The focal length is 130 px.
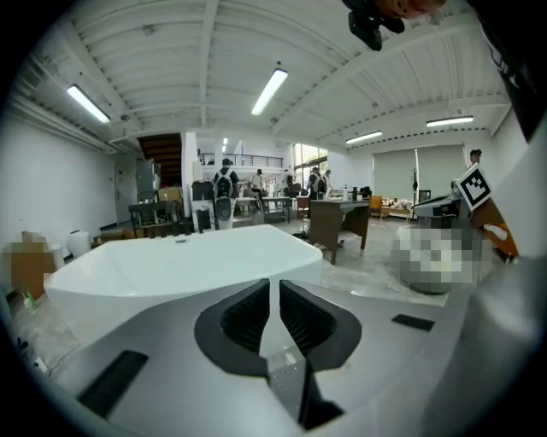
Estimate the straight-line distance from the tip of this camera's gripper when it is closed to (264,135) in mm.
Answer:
3954

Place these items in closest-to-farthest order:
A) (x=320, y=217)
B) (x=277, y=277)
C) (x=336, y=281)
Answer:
1. (x=277, y=277)
2. (x=336, y=281)
3. (x=320, y=217)

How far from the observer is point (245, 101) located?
206.2cm

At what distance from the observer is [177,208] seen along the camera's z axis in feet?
8.639

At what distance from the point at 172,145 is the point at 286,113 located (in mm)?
3231

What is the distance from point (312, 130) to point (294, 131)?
55.4 centimetres

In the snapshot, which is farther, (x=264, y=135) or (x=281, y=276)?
(x=264, y=135)

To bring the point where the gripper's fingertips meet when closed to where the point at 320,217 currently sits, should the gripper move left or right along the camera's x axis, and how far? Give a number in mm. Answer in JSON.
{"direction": "right", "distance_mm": 537}

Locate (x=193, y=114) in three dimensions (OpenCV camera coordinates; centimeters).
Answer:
(-186.4, -235.3, 218.6)

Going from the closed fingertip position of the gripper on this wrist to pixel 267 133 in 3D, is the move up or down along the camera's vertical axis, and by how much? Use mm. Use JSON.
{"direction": "up", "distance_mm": 2445}

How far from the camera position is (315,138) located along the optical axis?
4.022 m

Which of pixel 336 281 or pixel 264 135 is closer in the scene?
pixel 336 281

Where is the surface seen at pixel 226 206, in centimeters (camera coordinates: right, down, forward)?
(-88.3, -19.1, 222.6)

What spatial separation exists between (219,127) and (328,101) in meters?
2.584

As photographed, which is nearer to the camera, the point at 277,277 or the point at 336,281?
the point at 277,277

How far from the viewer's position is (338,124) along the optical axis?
115.36 inches

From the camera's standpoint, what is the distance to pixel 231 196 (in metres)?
2.284

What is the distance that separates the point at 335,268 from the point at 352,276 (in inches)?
8.30

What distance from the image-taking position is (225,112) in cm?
236.0

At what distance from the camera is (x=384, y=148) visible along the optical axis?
362.7 cm

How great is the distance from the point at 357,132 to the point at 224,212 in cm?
441.4

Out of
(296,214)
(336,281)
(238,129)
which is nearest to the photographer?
(336,281)

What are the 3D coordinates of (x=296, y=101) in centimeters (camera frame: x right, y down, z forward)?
(42.7, -240.5, 210.7)

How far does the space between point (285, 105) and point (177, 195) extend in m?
3.212

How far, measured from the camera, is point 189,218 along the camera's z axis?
298.9 centimetres

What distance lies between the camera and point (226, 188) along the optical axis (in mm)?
2220

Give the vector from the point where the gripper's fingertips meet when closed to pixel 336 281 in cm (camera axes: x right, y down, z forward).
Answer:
(56.6, 54.9, 97.1)
